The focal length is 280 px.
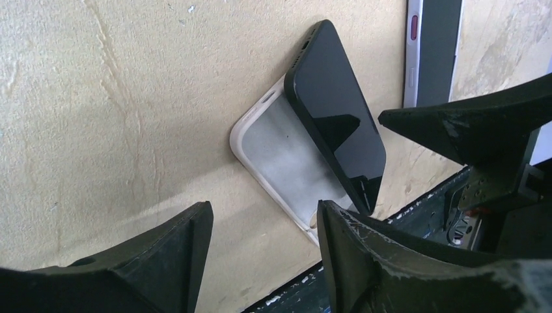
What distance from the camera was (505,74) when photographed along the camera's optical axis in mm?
406

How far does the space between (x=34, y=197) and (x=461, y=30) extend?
38.1 cm

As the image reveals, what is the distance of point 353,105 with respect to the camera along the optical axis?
0.203 meters

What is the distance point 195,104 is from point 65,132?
0.195 feet

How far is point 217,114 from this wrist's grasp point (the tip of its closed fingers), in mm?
59

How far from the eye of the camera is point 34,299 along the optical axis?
0.047 meters

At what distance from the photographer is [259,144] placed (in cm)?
18.1

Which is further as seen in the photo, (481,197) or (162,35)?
(481,197)

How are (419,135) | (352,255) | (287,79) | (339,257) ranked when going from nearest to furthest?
(352,255), (339,257), (287,79), (419,135)

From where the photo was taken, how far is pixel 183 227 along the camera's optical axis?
0.347 ft

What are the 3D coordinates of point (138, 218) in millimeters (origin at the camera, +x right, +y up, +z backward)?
(-77, -32, -151)

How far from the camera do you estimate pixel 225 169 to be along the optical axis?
0.174 metres

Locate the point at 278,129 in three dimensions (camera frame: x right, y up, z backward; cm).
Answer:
(-0.1, 2.0, -18.7)

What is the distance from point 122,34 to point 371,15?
17.2cm

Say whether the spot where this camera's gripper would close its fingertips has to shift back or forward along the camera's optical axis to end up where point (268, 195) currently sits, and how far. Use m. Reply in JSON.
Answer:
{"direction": "forward", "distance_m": 0.054}

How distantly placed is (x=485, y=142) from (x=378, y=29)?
114mm

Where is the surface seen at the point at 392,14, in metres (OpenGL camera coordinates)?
(0.090, 0.116, -0.223)

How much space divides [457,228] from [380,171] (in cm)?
27.7

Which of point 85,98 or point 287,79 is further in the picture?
point 287,79

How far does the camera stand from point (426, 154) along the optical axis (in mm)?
331

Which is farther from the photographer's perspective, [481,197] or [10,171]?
[481,197]

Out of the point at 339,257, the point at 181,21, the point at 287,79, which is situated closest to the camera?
the point at 339,257

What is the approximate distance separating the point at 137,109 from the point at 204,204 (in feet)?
0.185

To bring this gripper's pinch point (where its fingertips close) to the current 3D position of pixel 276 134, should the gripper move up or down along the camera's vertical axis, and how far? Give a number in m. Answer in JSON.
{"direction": "up", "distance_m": 0.041}

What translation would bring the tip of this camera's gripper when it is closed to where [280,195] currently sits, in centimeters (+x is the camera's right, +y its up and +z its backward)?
(0.8, -0.2, -6.0)

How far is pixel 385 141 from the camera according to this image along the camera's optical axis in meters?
0.271

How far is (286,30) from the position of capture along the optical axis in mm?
170
